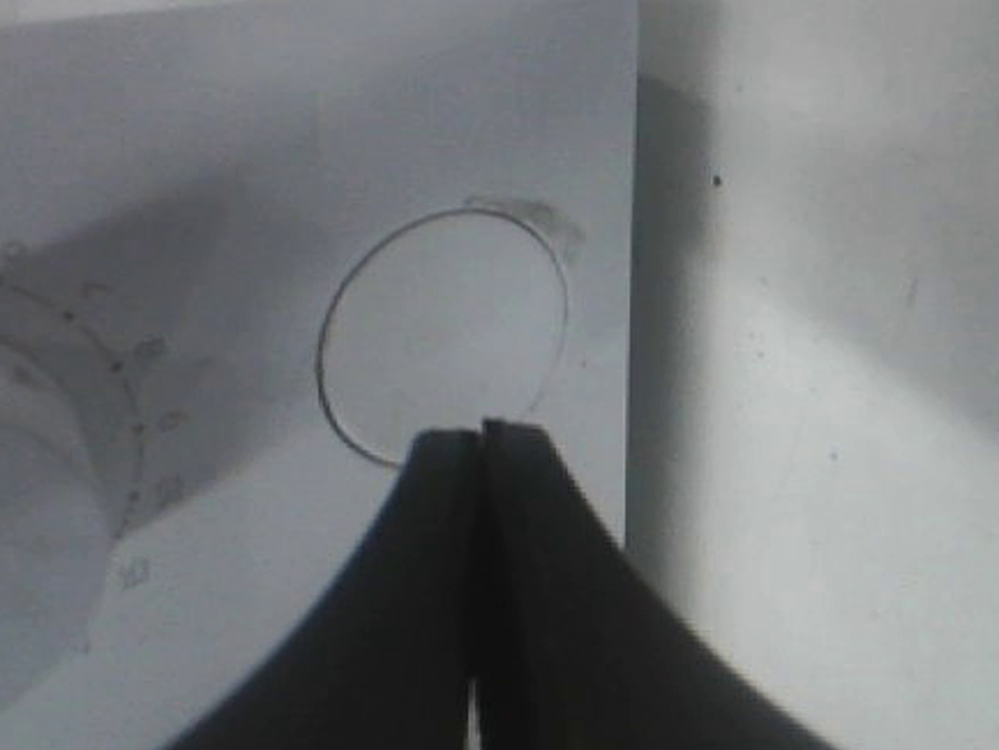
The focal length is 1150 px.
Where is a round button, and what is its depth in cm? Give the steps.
Position in the image: (441, 338)
Endpoints: (320, 376), (563, 282)
Size in pixels = √((563 − 320)² + (376 − 282)²) = 261 px
Real size ≈ 3.5 cm
Depth = focal length × real size / size in pixels = 1150 × 3.5 / 261 = 15.4 cm
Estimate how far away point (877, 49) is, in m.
0.137
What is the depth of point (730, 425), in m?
0.175
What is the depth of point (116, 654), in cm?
14.2
